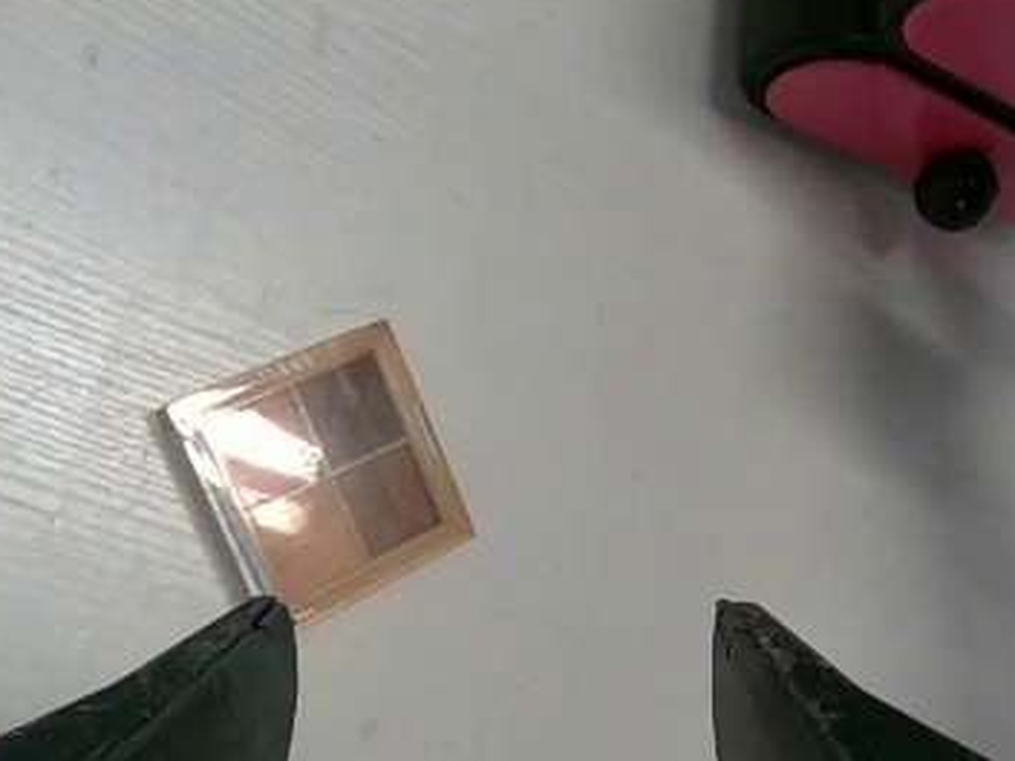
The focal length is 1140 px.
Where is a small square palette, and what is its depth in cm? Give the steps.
Location: (315, 456)
Opposite edges: (272, 364), (382, 583)
Size in pixels = sqrt((382 - 272)**2 + (583 - 364)**2) = 245 px
Real size ~ 6.7 cm
Distance from the camera = focal length * real size / size in pixels = 1140 * 6.7 / 245 = 31.2 cm
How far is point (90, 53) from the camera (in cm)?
28.4
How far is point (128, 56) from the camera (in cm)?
29.0
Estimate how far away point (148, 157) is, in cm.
29.1
